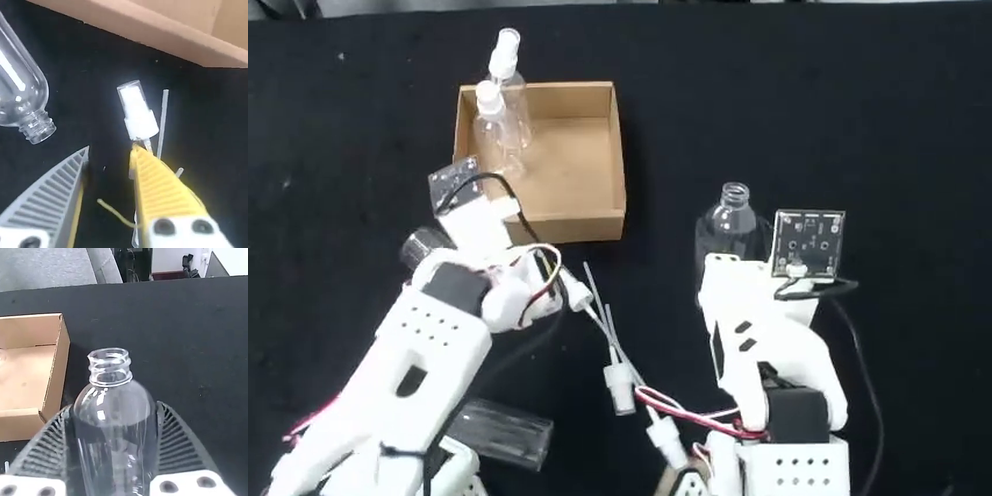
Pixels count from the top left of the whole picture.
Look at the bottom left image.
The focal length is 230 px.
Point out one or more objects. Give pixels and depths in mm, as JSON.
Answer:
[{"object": "uncapped bottle", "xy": [110, 393], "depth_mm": 108}]

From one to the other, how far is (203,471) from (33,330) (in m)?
0.29

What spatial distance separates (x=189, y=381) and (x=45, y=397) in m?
0.16

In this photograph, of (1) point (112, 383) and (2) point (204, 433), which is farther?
(2) point (204, 433)

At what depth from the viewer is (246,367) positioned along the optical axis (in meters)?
0.27

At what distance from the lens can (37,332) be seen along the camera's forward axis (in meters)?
0.31

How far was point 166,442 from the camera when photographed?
0.09 meters

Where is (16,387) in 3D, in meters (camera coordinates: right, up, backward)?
(-0.132, -0.019, -0.291)

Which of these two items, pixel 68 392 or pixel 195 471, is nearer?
pixel 195 471

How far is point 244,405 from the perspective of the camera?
0.24 metres

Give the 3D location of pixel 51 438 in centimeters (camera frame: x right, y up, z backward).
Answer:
(-3.0, -2.8, -9.9)

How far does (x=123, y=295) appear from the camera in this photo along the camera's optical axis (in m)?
0.38

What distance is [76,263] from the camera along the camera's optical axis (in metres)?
0.44

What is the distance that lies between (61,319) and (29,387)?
0.09 meters

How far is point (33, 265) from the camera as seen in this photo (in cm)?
45.2

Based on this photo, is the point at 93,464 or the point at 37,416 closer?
the point at 93,464

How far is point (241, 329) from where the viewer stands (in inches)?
12.10
